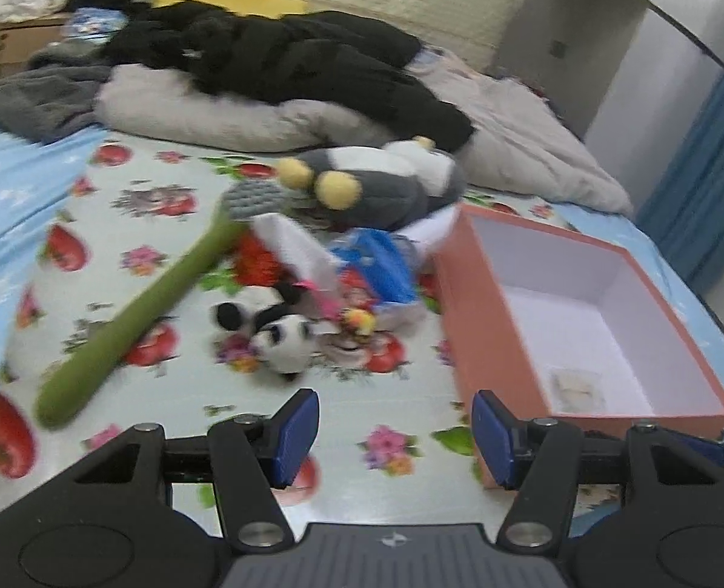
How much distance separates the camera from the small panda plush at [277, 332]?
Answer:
The small panda plush at [277, 332] sits about 16.4 inches away.
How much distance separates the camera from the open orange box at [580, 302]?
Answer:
The open orange box at [580, 302] sits about 27.3 inches away.
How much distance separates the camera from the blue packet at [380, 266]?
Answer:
The blue packet at [380, 266] sits about 21.6 inches away.
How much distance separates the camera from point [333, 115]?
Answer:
Point [333, 115] sits about 30.8 inches away.
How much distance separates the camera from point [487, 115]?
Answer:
Point [487, 115] sits about 43.2 inches away.
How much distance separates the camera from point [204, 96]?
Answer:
Point [204, 96] sits about 31.1 inches away.
